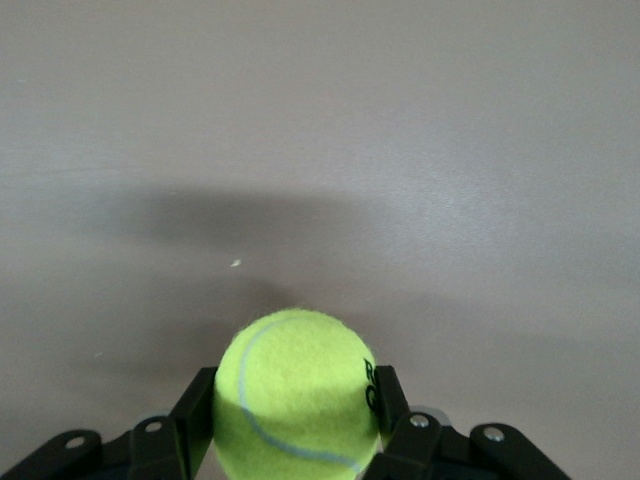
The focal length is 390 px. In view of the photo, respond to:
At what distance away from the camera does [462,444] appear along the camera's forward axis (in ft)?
0.35

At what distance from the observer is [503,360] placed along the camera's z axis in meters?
0.24

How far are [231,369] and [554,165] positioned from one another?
218 mm

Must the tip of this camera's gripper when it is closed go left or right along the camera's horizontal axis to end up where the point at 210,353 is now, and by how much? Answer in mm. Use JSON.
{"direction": "left", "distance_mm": 61}

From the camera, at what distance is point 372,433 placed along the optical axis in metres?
0.13

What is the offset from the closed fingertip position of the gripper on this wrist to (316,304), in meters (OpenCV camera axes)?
(0.007, -0.020, 0.079)

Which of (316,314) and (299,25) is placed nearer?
(316,314)

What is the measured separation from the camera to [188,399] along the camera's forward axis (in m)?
0.13

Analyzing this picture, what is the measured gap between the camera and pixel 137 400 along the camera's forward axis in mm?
250

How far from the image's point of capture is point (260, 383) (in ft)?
0.42

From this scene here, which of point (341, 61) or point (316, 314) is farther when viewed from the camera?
point (341, 61)

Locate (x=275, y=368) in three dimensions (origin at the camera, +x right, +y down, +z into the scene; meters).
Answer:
(-0.016, 0.043, 0.132)

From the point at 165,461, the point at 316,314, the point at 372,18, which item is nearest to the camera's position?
the point at 165,461

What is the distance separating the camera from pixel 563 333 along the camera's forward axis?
23.9cm

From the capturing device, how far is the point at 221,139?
0.779 feet

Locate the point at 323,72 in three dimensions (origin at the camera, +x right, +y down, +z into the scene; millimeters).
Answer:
(1, -102, 233)

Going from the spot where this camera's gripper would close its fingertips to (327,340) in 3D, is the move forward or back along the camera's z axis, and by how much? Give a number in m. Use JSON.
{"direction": "back", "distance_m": 0.021}

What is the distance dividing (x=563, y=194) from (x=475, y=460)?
0.625ft

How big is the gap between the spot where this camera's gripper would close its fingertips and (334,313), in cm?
8.2

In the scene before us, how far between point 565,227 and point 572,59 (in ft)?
0.33

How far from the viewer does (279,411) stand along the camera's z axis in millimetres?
125

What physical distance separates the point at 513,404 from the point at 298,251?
0.549ft

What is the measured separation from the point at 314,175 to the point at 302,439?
15.4cm

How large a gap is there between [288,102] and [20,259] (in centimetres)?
19.8

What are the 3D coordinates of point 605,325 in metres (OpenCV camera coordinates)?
(0.176, 0.052, 0.238)

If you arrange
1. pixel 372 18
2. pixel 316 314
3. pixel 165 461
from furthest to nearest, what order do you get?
pixel 372 18 > pixel 316 314 > pixel 165 461

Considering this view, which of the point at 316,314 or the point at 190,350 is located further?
the point at 190,350
